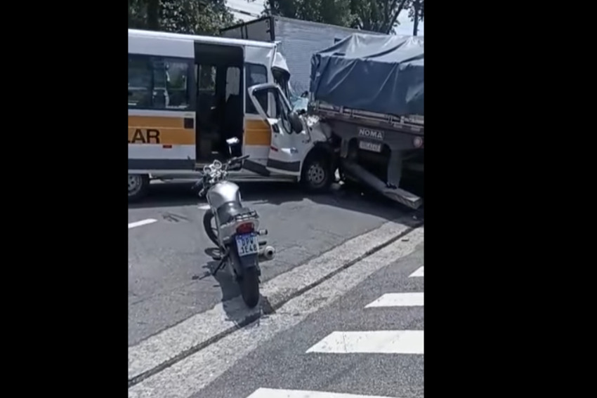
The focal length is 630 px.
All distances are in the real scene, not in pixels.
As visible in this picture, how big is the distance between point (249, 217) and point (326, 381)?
210 cm

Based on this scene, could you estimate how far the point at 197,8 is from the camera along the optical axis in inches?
776

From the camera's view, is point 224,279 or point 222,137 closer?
point 224,279

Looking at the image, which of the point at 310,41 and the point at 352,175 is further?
the point at 310,41

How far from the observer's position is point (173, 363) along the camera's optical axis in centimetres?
466

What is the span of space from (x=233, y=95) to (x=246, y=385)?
7749mm

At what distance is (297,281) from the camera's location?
6594mm

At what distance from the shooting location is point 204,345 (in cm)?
499

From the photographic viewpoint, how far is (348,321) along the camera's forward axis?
540 centimetres

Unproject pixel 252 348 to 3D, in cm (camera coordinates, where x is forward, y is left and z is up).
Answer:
(489, 36, -116)

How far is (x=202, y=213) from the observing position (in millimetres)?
9367

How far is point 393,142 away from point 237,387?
6544 millimetres

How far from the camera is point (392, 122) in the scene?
9.93 meters

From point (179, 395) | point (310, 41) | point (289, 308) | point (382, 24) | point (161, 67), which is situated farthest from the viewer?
point (382, 24)

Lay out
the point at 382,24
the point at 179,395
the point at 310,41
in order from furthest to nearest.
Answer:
the point at 382,24, the point at 310,41, the point at 179,395

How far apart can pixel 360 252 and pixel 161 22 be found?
13978mm

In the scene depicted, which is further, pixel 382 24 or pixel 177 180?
pixel 382 24

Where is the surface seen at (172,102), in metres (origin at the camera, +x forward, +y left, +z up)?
(9.79, 1.96, 1.50)

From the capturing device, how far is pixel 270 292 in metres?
6.22

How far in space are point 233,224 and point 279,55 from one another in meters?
5.71

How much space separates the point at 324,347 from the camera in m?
4.81

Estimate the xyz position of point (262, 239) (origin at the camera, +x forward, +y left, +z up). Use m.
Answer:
(7.55, 0.43, -0.48)

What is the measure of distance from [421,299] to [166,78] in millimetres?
5695
